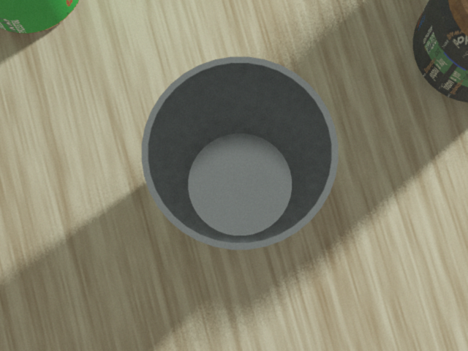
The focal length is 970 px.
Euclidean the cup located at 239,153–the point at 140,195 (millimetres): 60
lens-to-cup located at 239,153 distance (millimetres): 533
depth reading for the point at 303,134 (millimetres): 484
